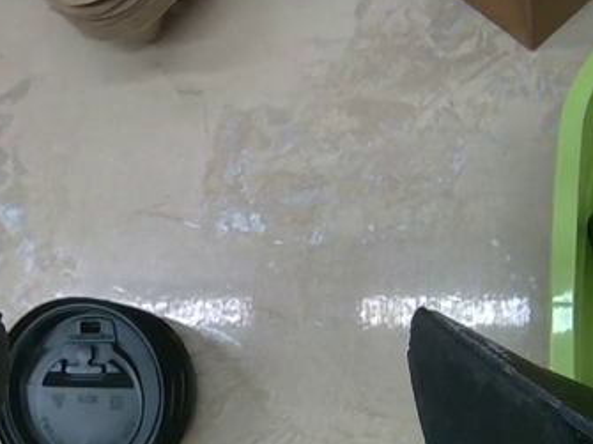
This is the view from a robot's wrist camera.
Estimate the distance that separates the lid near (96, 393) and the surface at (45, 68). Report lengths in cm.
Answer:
24.2 cm
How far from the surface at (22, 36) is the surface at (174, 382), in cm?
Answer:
29.0 cm
